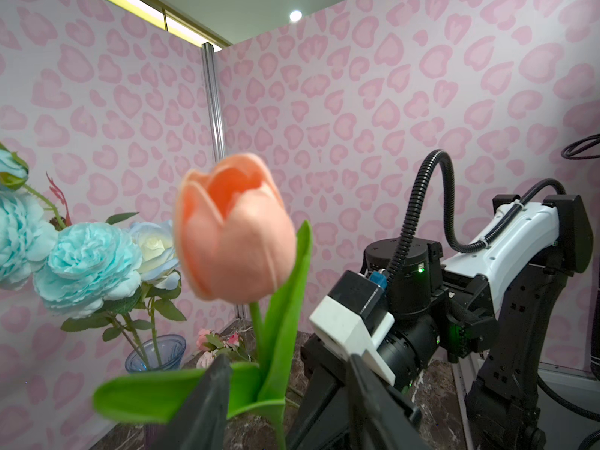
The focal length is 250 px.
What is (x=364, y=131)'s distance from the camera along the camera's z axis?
734 millimetres

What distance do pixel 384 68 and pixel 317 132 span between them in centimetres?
23.4

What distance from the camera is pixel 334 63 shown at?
0.730m

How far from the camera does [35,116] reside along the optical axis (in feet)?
1.558

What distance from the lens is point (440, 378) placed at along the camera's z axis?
0.633 metres

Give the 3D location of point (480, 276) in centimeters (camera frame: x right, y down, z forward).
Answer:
(20.4, 5.5, 29.7)

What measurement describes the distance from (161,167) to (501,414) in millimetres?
892

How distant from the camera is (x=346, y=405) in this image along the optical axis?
185 millimetres

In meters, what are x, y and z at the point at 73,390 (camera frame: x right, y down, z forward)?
(-0.492, 0.337, 0.520)

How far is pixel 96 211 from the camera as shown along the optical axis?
1.874 ft

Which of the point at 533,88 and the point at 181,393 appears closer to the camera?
the point at 181,393

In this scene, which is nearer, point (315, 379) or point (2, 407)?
point (315, 379)

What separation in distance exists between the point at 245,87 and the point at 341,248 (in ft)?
1.978

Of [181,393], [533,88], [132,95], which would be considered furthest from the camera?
[132,95]

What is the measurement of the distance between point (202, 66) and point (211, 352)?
0.862m

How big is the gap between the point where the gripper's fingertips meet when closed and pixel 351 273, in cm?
9.4

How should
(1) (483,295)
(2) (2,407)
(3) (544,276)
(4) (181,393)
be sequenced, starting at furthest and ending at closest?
(2) (2,407), (3) (544,276), (1) (483,295), (4) (181,393)

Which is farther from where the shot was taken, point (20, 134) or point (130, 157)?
point (130, 157)

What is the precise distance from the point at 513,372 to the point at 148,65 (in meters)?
1.018

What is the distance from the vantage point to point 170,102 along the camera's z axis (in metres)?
0.749

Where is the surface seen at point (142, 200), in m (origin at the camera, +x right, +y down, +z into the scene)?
(-0.435, -0.062, 0.670)

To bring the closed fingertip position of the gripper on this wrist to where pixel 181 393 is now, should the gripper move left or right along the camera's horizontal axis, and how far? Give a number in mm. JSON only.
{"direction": "left", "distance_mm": 43}

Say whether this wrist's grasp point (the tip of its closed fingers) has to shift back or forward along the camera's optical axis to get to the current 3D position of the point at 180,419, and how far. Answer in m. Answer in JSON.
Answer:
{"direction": "back", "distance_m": 0.034}

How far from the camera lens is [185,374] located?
0.342ft

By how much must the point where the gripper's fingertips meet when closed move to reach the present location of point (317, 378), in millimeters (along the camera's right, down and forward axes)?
(18, 66, 109)

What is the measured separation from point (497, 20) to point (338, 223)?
57.6 cm

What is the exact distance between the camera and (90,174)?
1.840 feet
